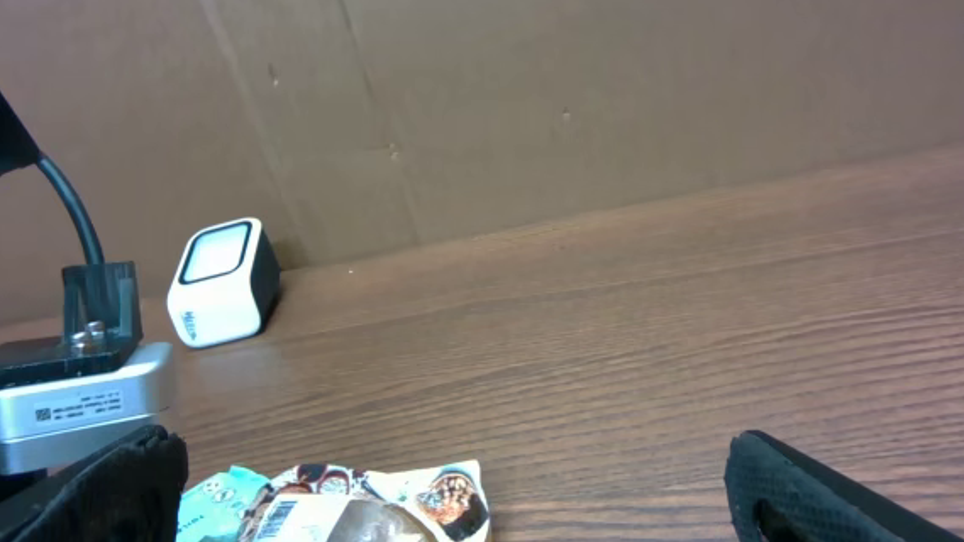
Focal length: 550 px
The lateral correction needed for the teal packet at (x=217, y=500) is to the left.
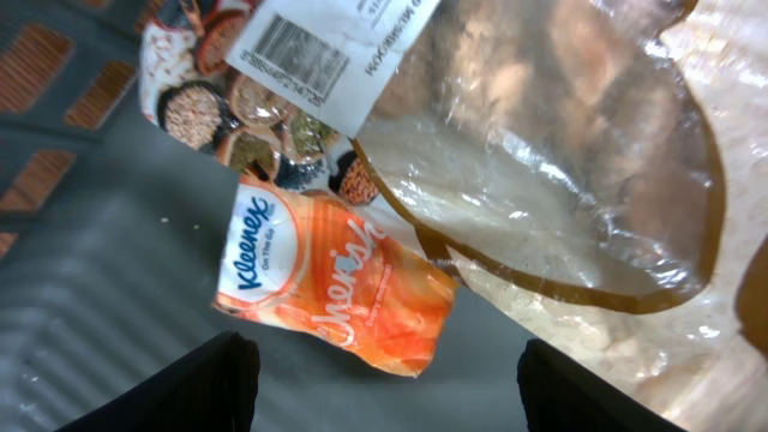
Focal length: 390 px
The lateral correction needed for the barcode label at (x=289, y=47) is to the left.
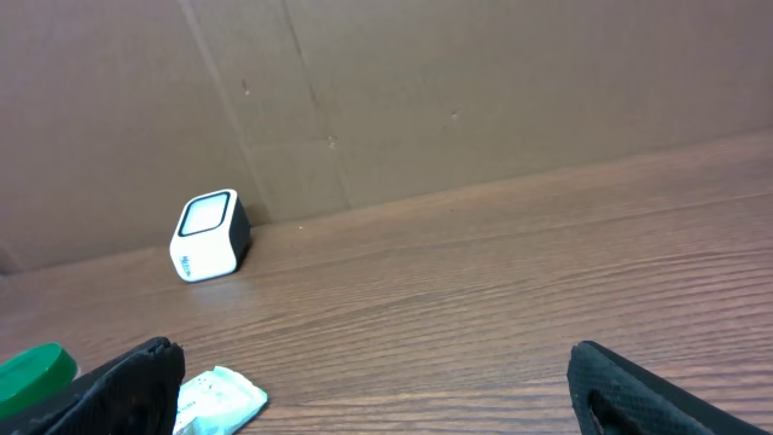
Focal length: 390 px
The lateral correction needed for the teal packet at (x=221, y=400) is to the left.
